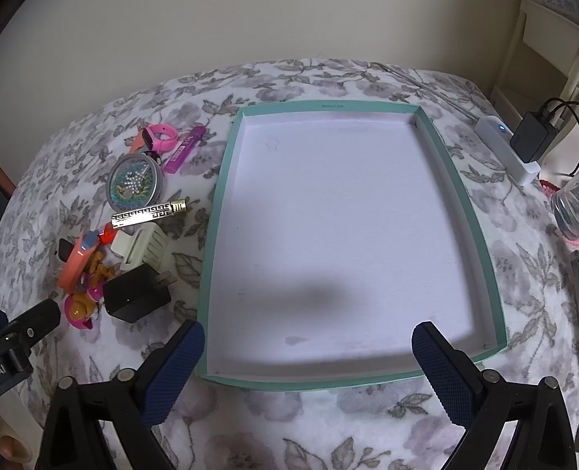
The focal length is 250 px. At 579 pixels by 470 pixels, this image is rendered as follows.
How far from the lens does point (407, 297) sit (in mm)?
180

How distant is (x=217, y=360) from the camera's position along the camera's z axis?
17.0cm

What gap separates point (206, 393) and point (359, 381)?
11.8 centimetres

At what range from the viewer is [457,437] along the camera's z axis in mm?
113

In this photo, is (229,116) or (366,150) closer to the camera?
(366,150)

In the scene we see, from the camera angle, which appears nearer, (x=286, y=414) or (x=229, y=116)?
(x=286, y=414)

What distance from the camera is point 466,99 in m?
0.327

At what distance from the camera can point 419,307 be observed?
17.4 centimetres

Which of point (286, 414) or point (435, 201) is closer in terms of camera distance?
point (286, 414)

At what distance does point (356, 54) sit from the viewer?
1.301 feet

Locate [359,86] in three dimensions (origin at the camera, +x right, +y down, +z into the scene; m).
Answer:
(0.107, -0.238, 0.338)

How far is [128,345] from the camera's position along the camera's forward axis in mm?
184

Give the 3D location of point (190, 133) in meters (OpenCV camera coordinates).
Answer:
(-0.136, -0.138, 0.302)

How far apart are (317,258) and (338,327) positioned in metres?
0.059

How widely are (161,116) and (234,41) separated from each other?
0.221m

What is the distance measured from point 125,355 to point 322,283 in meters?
0.197

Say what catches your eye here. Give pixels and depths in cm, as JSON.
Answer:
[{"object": "tray", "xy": [215, 223], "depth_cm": 20.4}, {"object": "charger block", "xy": [137, 294], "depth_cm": 16.9}]

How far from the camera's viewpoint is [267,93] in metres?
0.344
